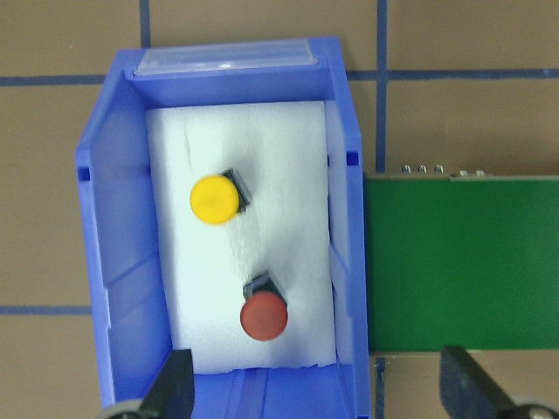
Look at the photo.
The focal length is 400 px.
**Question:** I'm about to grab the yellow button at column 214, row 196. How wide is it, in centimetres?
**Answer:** Approximately 3.9 centimetres.

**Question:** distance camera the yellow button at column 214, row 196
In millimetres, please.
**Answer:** 328 millimetres, roughly.

